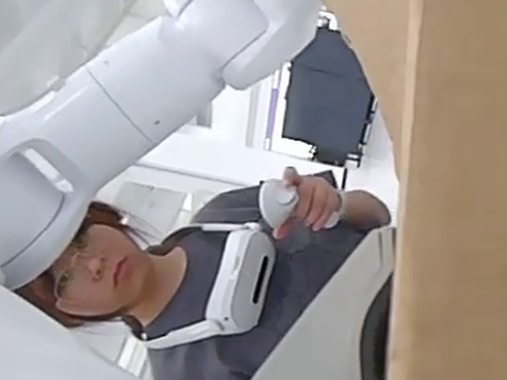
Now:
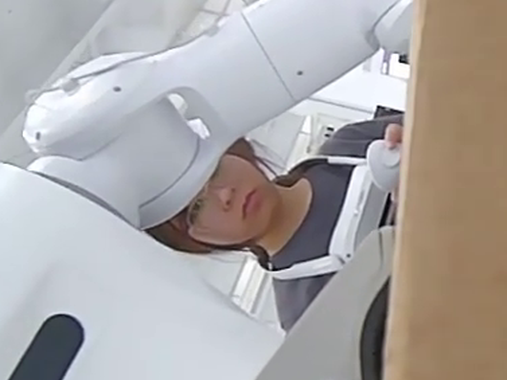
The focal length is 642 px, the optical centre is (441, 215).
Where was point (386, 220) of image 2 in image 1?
[262, 282]
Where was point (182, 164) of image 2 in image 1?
[43, 220]
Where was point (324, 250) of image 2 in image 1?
[201, 315]
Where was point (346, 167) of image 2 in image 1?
[221, 233]
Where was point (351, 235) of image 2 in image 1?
[228, 298]
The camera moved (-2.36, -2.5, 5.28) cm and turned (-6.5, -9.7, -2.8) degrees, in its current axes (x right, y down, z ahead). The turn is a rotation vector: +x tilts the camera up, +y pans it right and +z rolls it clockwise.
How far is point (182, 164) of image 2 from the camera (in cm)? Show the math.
Same point in image 1: (43, 220)
Lens distortion: too large to triangulate
Depth by eye ≈ 50.8 cm
